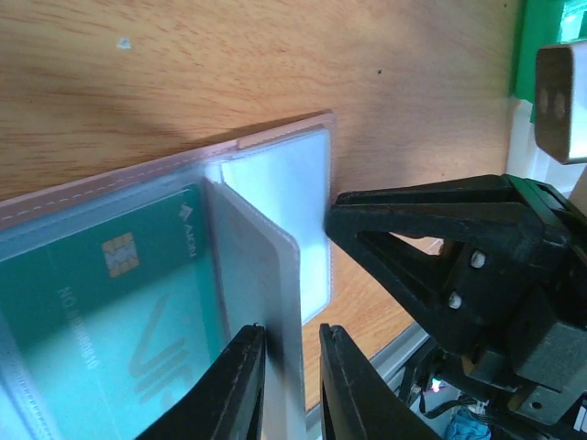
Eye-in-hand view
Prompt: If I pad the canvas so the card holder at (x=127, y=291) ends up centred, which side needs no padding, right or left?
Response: right

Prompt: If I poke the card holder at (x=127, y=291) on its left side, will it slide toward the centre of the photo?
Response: yes

